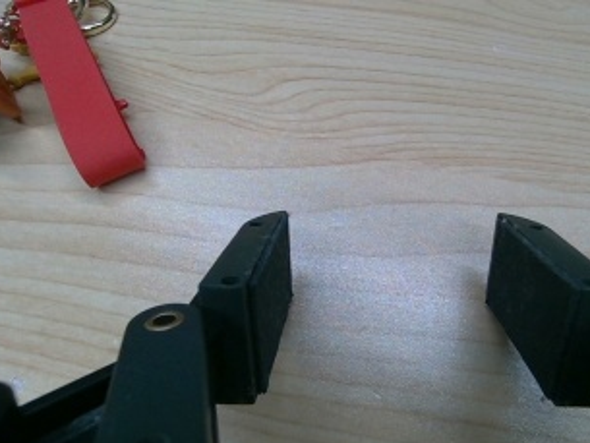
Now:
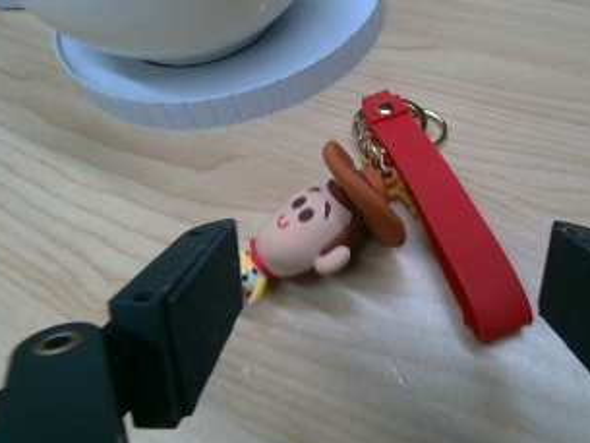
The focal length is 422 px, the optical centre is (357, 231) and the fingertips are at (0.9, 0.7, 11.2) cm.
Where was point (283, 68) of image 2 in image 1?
out of view
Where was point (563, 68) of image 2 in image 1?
out of view
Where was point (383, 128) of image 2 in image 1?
[28, 12]
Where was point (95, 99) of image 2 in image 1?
out of view
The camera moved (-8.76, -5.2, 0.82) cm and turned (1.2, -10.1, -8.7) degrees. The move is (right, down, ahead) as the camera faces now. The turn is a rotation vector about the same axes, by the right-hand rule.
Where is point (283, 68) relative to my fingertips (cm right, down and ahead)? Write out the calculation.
Same point in image 1: out of view, so can't triangulate
Depth by eye ≈ 17.9 cm
Right of the camera = (x − centre x) × depth ÷ focal length = (283 − 357) × 17.9 ÷ 422 = -3.1 cm
Down from the camera = (y − centre y) × depth ÷ focal length = (68 − 231) × 17.9 ÷ 422 = -6.9 cm
From the fingertips = (right, down, depth) − fingertips = (-3.1, -6.9, 17.9) − (0.9, 0.7, 11.2) = (-4.0, -7.6, 6.7) cm
Would closing now pinch that exact spot? no
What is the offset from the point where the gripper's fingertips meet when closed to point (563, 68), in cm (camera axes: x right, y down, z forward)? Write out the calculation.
Same point in image 1: out of view, so can't triangulate
Depth by eye ≈ 18.7 cm
Right of the camera = (x − centre x) × depth ÷ focal length = (563 − 357) × 18.7 ÷ 422 = 9.1 cm
Down from the camera = (y − centre y) × depth ÷ focal length = (68 − 231) × 18.7 ÷ 422 = -7.2 cm
From the fingertips = (right, down, depth) − fingertips = (9.1, -7.2, 18.7) − (0.9, 0.7, 11.2) = (8.2, -7.9, 7.5) cm
Would closing now pinch that exact spot? no
